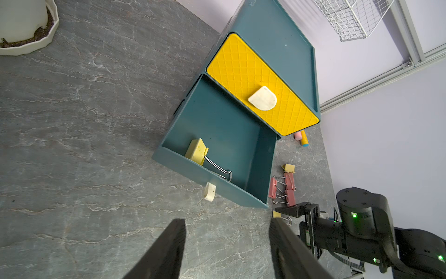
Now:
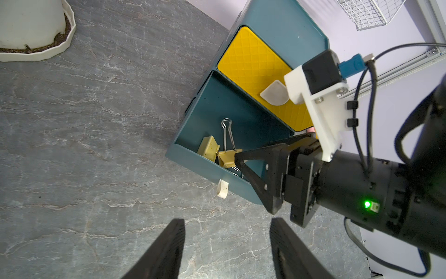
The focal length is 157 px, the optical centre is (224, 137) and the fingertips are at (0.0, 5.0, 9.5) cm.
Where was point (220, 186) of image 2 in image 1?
[208, 189]
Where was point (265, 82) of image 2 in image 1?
[253, 87]
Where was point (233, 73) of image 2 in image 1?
[222, 77]
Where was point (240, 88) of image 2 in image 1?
[229, 93]
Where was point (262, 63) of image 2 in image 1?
[250, 69]
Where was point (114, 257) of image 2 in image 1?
[95, 263]
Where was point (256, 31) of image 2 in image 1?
[244, 39]
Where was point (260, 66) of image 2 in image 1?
[248, 71]
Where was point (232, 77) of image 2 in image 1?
[221, 81]
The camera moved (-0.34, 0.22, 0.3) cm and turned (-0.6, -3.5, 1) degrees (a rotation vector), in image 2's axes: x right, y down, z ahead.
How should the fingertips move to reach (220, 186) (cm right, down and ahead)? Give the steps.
Match in image 1: (208, 189)
Lens distortion: small
Without the rotation = (208, 189) rotated by (0.6, 3.5, -1) degrees = (219, 187)
Parallax in x = 219 - 220 = -1 px, too small to triangulate
Estimated depth: about 22.4 cm
Right of the camera: about -0.6 cm
Down from the camera: about 6.6 cm
From the fingertips = (right, down, depth) - fingertips = (-0.6, 6.6, 22.4) - (0.0, 5.0, 9.5) = (-0.6, 1.6, 12.9) cm
Would the fingertips close on that exact spot? no
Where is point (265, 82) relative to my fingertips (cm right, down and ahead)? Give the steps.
Match in image 1: (253, 87)
Lens distortion: small
Without the rotation = (253, 87) rotated by (0.6, 3.5, -1) degrees = (262, 84)
Parallax in x = 262 - 265 = -3 px, too small to triangulate
Estimated depth: about 22.4 cm
Right of the camera: about 5.8 cm
Down from the camera: about -7.4 cm
From the fingertips = (right, down, depth) - fingertips = (5.8, -7.4, 22.4) - (0.0, 5.0, 9.5) = (5.8, -12.4, 12.9) cm
Would the fingertips close on that exact spot? no
